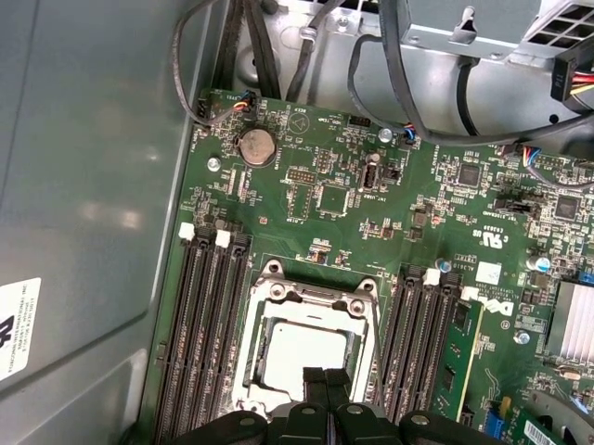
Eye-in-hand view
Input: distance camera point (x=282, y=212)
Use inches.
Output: 8.4 inches
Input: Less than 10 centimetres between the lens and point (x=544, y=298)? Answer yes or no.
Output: no
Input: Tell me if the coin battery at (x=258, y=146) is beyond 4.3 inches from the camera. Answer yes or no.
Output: yes
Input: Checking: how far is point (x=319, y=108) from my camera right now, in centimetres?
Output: 21.2 centimetres
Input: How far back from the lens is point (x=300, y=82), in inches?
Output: 8.9 inches
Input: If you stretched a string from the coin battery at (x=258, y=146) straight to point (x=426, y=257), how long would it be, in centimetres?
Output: 11.5 centimetres
